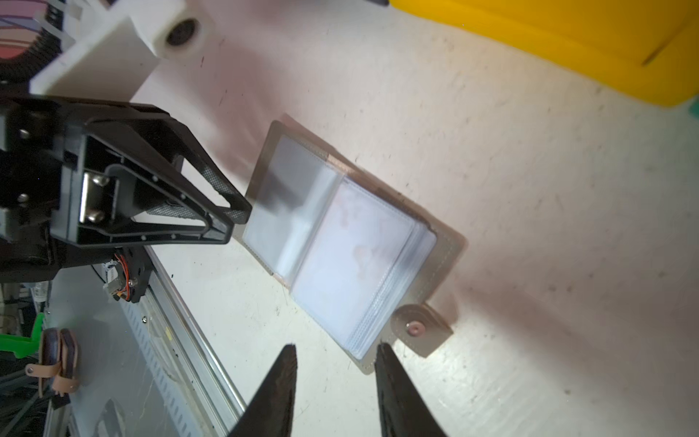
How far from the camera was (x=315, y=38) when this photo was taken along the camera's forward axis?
178mm

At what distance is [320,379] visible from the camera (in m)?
0.187

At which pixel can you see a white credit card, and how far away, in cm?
[362, 242], 15.3 cm

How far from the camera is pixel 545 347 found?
117 mm

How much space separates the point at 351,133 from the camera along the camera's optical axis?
165 mm

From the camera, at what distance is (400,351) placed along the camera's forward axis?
153mm

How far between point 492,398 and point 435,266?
6.9 centimetres

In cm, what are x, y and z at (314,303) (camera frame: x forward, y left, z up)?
(17.4, 1.6, -5.7)

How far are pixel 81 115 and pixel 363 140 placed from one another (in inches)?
5.85

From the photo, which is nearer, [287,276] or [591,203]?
[591,203]

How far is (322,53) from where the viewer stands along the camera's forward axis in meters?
0.175

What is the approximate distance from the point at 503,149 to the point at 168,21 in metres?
0.176

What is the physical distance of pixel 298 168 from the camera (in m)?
0.181

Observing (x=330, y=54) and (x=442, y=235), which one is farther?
(x=330, y=54)

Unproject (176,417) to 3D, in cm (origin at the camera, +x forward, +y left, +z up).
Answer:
(29.5, 19.4, -22.6)

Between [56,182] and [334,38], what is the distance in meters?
0.182

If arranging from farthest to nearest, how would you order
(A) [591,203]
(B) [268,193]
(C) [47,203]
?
(B) [268,193] → (C) [47,203] → (A) [591,203]

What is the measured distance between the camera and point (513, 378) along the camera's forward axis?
12.3cm
